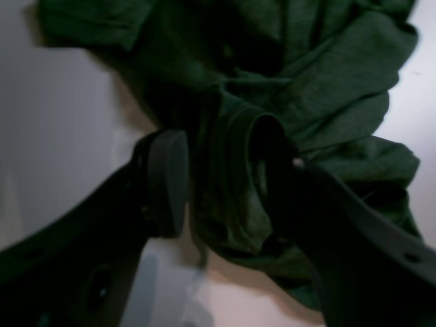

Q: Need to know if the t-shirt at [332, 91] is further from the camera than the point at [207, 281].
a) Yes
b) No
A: b
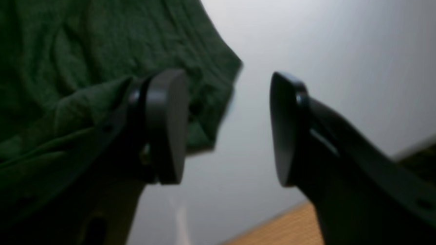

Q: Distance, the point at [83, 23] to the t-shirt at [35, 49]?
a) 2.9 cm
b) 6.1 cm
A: b
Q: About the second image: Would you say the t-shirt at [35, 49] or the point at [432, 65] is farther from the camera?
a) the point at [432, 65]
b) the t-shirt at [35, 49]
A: b
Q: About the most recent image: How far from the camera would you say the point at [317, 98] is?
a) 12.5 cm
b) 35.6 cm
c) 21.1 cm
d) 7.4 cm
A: c
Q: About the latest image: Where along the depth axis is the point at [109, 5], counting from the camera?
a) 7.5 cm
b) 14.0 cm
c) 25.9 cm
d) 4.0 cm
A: c
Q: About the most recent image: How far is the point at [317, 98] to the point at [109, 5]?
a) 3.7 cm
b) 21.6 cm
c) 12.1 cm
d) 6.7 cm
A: b
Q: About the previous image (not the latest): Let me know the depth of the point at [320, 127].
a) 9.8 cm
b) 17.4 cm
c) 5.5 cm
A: b
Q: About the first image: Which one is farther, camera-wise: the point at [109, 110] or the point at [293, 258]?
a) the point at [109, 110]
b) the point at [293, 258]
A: a
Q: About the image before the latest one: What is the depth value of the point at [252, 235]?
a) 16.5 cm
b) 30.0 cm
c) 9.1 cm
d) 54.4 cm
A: a
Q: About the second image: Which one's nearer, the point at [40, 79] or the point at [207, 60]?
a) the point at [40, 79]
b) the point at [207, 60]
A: b
